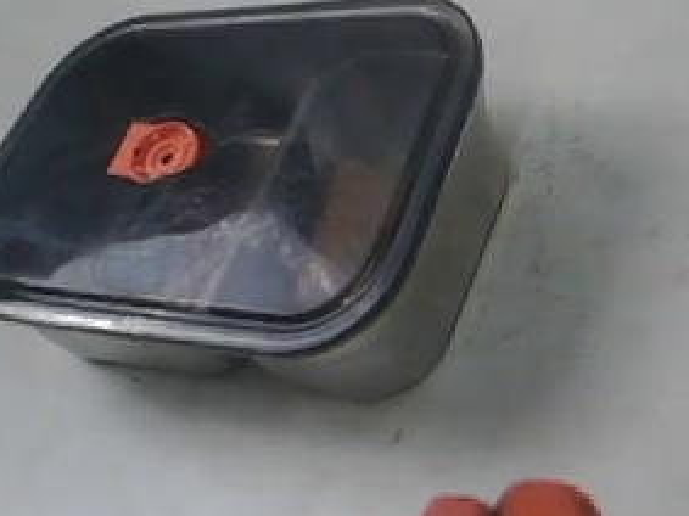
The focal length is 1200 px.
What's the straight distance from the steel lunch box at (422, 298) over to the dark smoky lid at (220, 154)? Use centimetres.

10.6

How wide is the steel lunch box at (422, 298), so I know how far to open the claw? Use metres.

0.218

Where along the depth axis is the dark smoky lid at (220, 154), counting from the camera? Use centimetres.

46.7

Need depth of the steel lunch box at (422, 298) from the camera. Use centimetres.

42.6

